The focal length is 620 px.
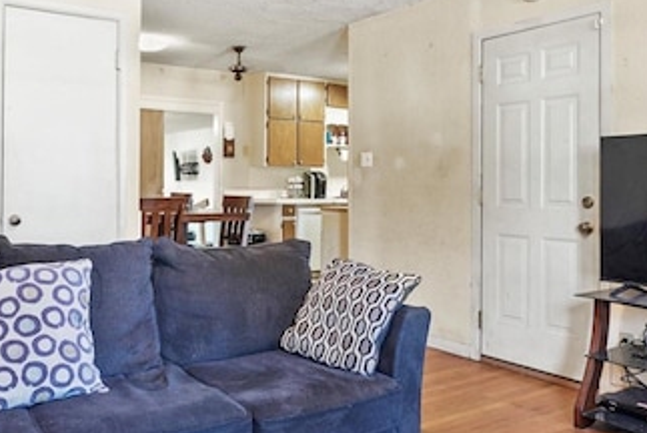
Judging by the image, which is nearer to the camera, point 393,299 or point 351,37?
point 393,299

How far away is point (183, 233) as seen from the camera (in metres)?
4.39

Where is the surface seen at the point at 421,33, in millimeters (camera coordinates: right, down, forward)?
(686, -1319, 4479)

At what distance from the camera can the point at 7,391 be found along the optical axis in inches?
71.1

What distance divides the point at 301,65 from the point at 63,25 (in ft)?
11.8

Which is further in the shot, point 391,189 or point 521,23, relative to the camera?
point 391,189

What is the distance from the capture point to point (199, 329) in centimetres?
241

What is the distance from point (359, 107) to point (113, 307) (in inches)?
126

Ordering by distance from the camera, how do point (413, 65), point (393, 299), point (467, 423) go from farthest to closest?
point (413, 65) → point (467, 423) → point (393, 299)

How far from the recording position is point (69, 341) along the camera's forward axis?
1950 mm

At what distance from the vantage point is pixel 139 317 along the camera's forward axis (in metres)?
2.27

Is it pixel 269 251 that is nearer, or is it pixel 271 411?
pixel 271 411

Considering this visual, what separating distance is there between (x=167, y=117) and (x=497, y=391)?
5910mm

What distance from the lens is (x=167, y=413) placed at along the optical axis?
6.01 feet

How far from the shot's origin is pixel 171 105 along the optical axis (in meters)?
6.56

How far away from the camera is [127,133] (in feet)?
11.8

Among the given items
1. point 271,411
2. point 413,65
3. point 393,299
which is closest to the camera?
point 271,411

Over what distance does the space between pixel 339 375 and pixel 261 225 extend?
477 cm

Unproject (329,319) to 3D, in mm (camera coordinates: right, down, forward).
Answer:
(14, 402, 2460)

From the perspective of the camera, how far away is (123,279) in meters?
2.26

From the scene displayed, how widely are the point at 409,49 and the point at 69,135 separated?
2.50 meters

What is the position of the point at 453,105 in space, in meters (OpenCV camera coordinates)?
(0.87, -0.76, 4.29)

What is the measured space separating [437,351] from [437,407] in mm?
1151
